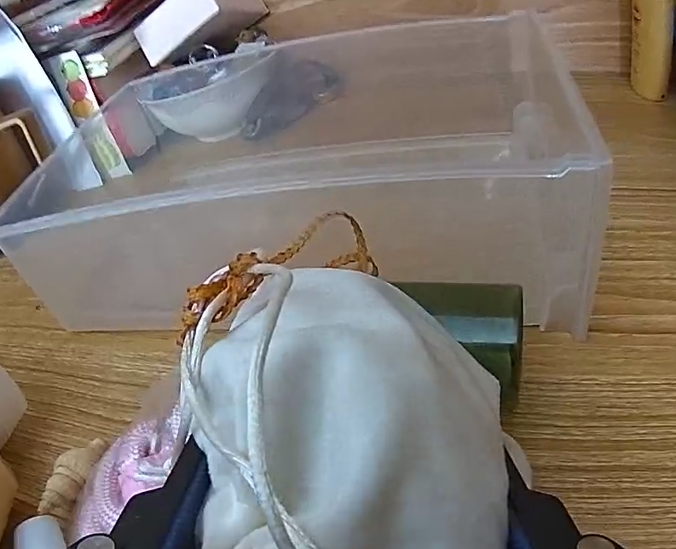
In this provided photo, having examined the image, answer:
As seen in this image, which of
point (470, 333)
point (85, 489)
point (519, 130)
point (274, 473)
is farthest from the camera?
point (519, 130)

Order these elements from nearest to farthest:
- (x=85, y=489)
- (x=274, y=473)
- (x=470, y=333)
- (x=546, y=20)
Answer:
(x=274, y=473) < (x=470, y=333) < (x=85, y=489) < (x=546, y=20)

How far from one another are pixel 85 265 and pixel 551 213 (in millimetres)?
186

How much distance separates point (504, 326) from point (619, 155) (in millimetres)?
190

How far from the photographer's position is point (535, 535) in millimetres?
77

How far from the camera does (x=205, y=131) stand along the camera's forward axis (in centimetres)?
34.7

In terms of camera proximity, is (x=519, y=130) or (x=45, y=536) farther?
(x=519, y=130)

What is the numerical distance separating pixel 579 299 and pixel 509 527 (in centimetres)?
11.1

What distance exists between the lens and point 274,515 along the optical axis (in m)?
0.08

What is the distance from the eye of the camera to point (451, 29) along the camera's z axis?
262 millimetres

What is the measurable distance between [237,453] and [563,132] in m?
0.16

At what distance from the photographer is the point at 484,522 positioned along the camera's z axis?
0.08 meters

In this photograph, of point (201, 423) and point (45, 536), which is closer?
point (201, 423)

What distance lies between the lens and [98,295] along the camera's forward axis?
0.746 ft

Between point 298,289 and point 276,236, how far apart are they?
0.231ft

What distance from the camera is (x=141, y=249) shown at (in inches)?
7.81

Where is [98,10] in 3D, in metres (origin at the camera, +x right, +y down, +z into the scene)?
(-0.158, -0.179, 0.295)

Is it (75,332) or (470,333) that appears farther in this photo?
(75,332)

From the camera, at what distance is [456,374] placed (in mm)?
101

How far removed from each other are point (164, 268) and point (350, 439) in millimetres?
143

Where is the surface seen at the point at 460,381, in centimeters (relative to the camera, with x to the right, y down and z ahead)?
(2.4, 2.1, 10.0)

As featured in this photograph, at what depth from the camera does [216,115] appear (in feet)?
1.10

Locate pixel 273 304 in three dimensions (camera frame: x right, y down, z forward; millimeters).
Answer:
(-13, 6, 108)
